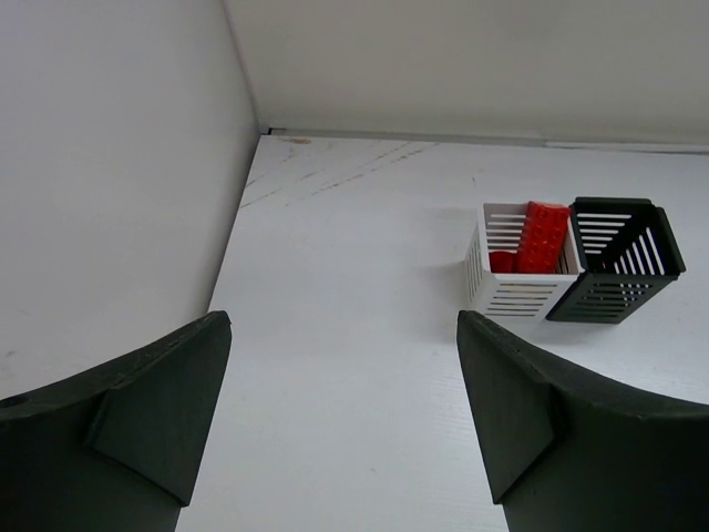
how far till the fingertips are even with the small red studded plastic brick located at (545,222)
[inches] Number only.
7.7
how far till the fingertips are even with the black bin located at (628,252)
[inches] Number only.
8.1
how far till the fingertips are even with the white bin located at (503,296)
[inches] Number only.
6.0
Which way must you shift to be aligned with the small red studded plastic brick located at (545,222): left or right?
right
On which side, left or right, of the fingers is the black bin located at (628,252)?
right
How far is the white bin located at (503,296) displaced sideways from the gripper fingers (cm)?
right 14.1
